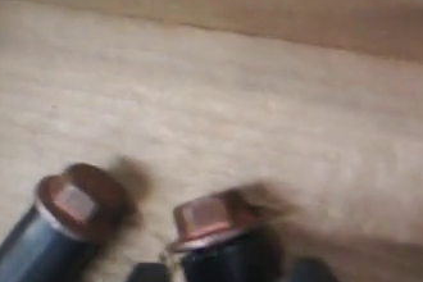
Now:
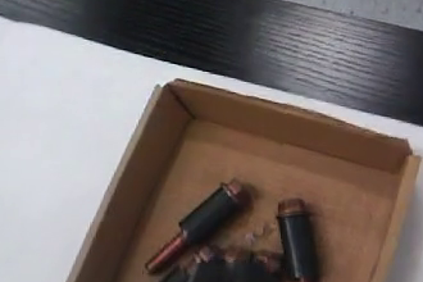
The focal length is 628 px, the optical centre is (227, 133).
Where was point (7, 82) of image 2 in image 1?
out of view
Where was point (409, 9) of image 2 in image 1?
out of view
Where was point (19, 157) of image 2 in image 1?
out of view
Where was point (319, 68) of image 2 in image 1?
out of view
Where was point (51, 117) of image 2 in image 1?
out of view
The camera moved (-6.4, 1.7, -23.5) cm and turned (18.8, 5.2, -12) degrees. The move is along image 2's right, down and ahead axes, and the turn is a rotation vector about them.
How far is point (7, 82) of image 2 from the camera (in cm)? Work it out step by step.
Match in image 1: out of view, so can't triangulate
Estimated depth ≈ 45.0 cm
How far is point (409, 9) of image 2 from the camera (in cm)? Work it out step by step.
Match in image 1: out of view, so can't triangulate
Estimated depth ≈ 123.2 cm
